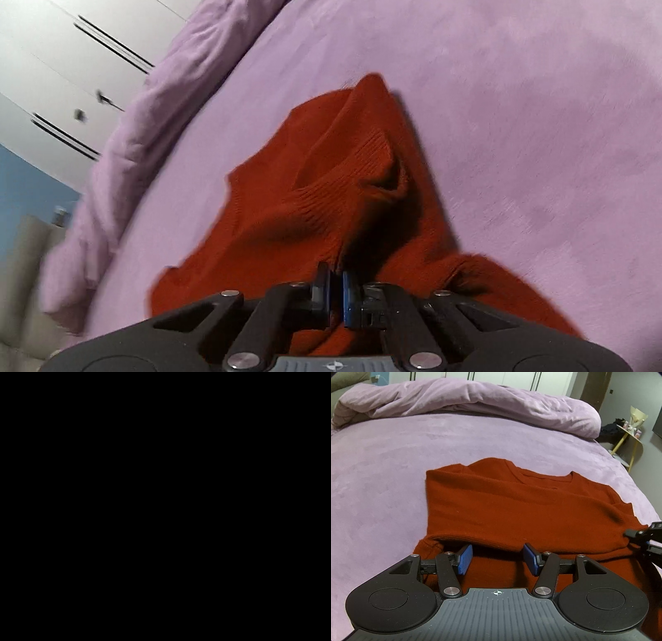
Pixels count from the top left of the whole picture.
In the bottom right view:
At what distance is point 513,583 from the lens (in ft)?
0.47

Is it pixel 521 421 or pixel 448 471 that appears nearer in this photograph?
pixel 448 471

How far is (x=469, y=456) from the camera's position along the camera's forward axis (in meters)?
0.33

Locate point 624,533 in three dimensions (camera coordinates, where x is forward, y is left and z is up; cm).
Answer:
(21.9, -24.5, -4.9)

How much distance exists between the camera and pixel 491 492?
0.791 feet

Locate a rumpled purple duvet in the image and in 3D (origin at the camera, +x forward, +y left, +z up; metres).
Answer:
[476, 399], at (0.561, 0.094, 0.488)

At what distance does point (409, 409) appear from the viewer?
540 mm

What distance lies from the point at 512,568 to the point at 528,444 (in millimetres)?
395

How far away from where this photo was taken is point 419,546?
14.8cm

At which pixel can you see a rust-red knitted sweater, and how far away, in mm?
(517, 508), 227 mm

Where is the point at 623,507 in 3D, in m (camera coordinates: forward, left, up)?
(0.284, -0.311, 0.002)

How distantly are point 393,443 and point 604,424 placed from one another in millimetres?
3049

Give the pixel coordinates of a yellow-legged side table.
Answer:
(627, 433)

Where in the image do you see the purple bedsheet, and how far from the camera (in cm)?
[383,475], 24.6 cm

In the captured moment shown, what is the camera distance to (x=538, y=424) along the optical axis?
0.64 metres

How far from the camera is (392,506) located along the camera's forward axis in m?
0.20

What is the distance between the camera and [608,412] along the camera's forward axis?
181.1cm

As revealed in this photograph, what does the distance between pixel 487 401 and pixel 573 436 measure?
461 millimetres

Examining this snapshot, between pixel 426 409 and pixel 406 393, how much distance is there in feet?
0.54

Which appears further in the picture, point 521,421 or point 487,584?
point 521,421

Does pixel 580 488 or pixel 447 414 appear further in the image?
pixel 447 414
